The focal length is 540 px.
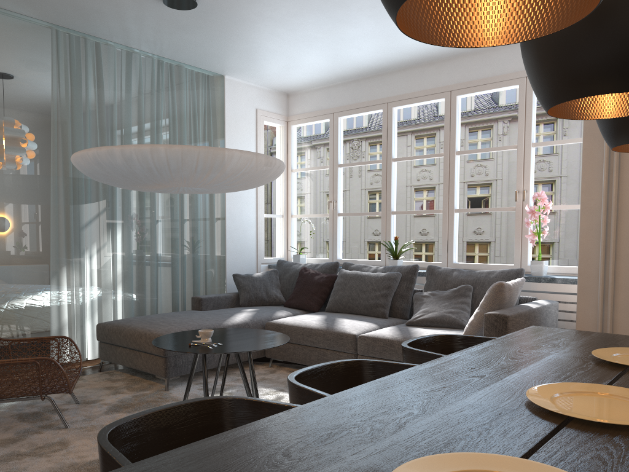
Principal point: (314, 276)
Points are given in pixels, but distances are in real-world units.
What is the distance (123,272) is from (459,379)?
3.89 metres

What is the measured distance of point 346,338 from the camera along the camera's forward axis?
13.2ft

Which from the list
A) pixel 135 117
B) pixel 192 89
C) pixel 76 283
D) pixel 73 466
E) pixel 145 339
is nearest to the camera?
pixel 73 466

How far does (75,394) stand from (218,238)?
91.7 inches

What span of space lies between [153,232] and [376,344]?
246 cm

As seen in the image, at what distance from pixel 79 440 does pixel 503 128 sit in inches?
2404

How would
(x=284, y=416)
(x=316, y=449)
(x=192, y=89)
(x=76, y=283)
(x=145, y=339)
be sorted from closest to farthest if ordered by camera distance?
(x=316, y=449)
(x=284, y=416)
(x=145, y=339)
(x=76, y=283)
(x=192, y=89)

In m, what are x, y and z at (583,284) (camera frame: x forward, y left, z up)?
(3.50, -1.73, -0.05)

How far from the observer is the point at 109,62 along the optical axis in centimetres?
466

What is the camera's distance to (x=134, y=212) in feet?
16.1

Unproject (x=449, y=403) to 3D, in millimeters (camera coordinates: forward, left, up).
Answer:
(1386, -345, -323)

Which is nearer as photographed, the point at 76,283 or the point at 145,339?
the point at 145,339

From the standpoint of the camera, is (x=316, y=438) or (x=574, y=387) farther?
(x=574, y=387)

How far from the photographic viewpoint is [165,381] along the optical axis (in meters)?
3.92

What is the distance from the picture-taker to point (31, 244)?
13.9 ft

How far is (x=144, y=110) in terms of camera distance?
4.94 meters

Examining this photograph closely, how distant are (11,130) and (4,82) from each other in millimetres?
352

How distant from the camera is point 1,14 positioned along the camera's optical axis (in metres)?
4.00

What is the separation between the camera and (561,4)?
85cm

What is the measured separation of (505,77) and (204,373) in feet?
11.7

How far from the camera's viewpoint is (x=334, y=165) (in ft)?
19.5

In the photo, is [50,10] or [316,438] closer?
[316,438]

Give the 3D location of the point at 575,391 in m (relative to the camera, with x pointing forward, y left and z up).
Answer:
(1.47, -0.71, -0.31)
